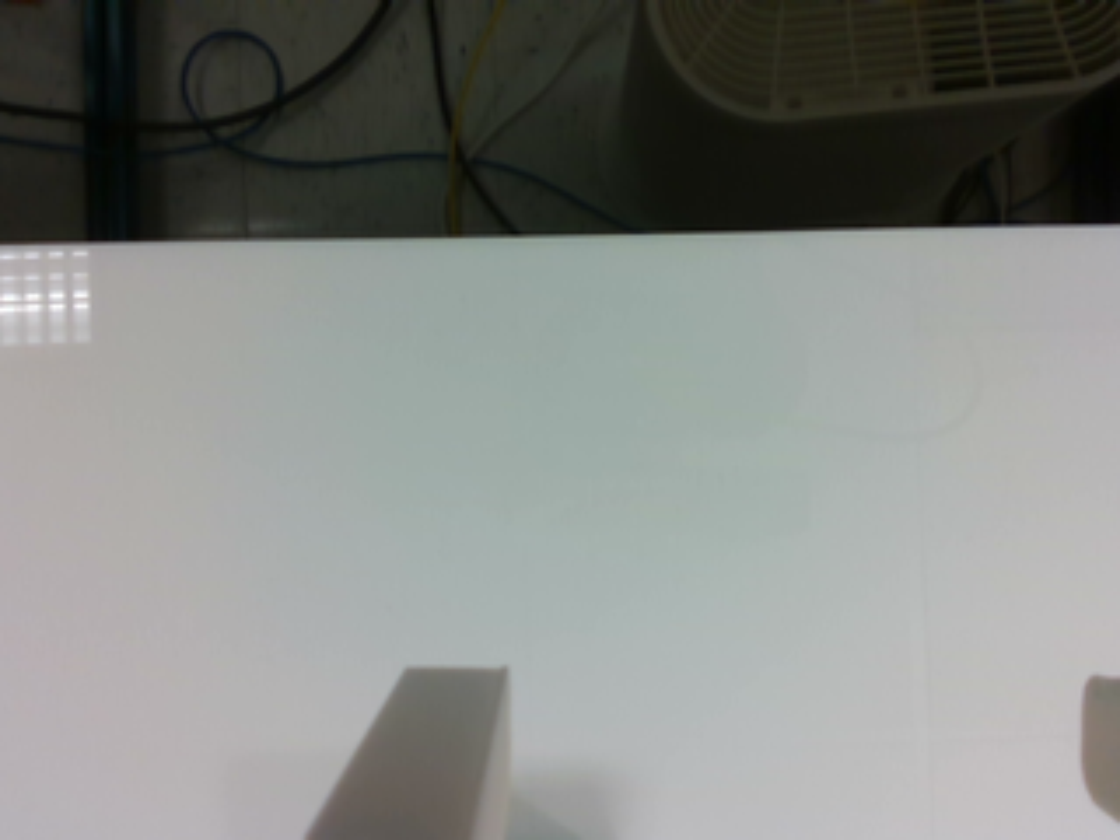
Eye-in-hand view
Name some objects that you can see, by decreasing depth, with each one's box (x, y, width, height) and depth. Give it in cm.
1. black cable: [945, 164, 39, 60]; 139.0 cm
2. black cable: [427, 0, 95, 234]; 135.5 cm
3. black cable: [0, 0, 396, 133]; 134.4 cm
4. beige plastic air purifier: [606, 0, 514, 228]; 86.9 cm

